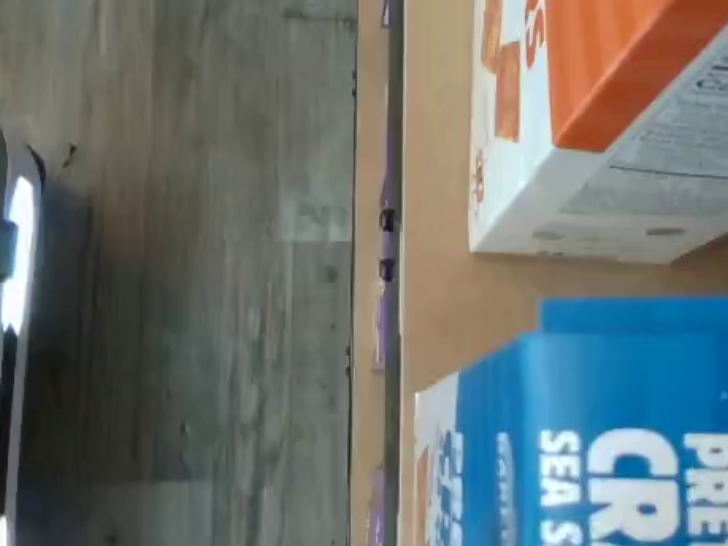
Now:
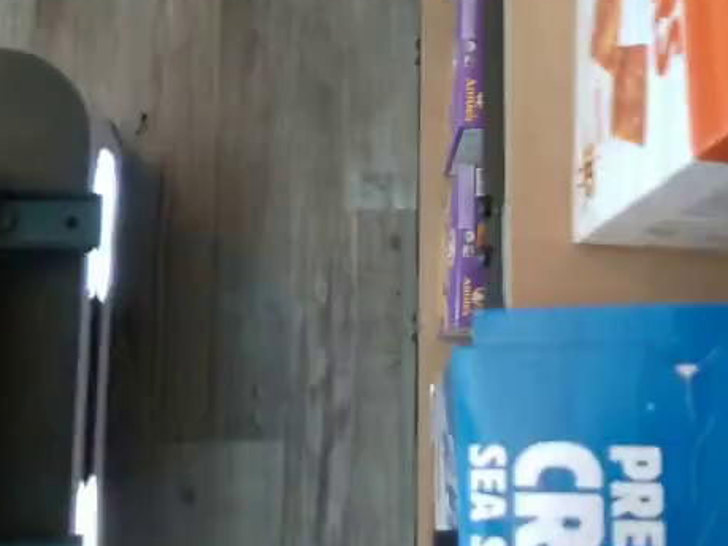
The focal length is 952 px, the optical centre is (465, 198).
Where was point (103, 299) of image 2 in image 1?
[18, 331]
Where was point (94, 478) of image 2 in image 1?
[4, 518]
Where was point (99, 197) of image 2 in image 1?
[14, 226]
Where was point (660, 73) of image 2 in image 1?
[529, 66]
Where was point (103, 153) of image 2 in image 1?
[21, 181]
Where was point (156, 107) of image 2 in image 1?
[85, 138]
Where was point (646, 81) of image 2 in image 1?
[519, 76]
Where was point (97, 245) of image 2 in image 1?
[11, 274]
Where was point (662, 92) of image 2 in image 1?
[530, 85]
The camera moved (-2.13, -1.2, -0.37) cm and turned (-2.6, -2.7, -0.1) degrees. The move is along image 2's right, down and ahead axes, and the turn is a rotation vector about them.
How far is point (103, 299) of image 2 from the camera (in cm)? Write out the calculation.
In image 1: (18, 331)
Lens distortion: small
Corrected for the turn = (18, 331) rotated by (2.6, 2.7, 0.1) degrees = (74, 284)
Shift in x = 74 - 103 = -29 px
Pixels from centre = 74 - 465 = -391 px
Depth = (focal length * move right - pixels from centre * move ahead) / shift = (952 * (-2.13) - (-391) * (-0.37)) / (-29) = (-2027.76 - 144.67) / (-29) = -2172.43 / (-29) = 74.9 cm
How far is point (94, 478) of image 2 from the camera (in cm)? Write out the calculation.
In image 1: (4, 518)
Lens distortion: small
Corrected for the turn = (4, 518) rotated by (2.6, 2.7, 0.1) degrees = (64, 464)
Shift in x = 64 - 94 = -30 px
Pixels from centre = 64 - 465 = -401 px
Depth = (focal length * move right - pixels from centre * move ahead) / shift = (952 * (-2.13) - (-401) * (-0.37)) / (-30) = (-2027.76 - 148.37) / (-30) = -2176.13 / (-30) = 72.5 cm
